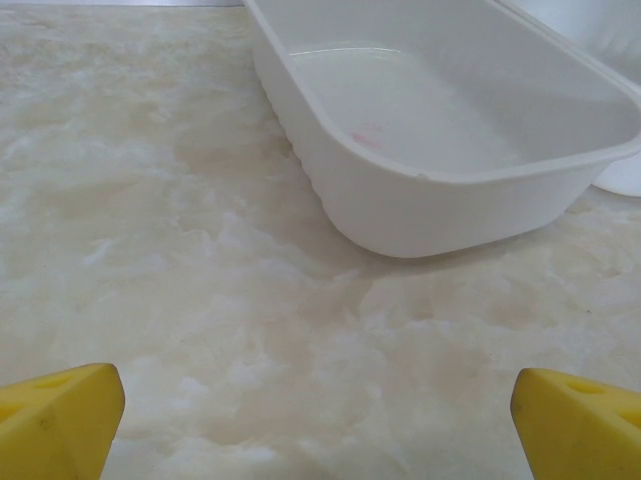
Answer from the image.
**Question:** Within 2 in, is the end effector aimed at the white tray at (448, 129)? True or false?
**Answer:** false

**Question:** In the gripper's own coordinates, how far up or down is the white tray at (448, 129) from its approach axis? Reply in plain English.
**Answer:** The TCP, moving up or down in gripper coordinates to center on the white tray at (448, 129), needs to go 1.0 in up.

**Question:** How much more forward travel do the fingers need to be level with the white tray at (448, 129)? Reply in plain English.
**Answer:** Along the gripper's pointing direction, the white tray at (448, 129) lies ahead of the fingertips by 8.1 in.

